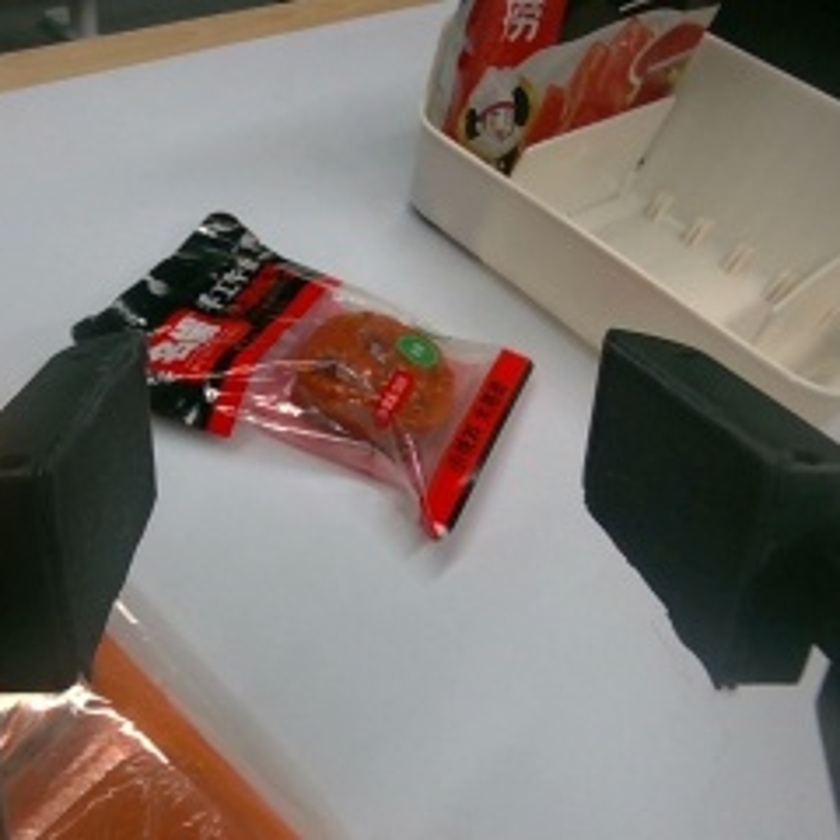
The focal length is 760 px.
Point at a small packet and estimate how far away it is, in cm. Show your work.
Location: (285, 355)
Endpoints: (133, 285), (487, 455)
Apparent size = sqrt((487 - 133)^2 + (455 - 285)^2) = 393 px
Physical size ≈ 15.3 cm
Distance = focal length * physical size / apparent size = 760 * 15.3 / 393 = 29.6 cm
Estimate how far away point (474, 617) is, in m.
0.245
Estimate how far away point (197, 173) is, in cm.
38.1
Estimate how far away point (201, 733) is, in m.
0.207
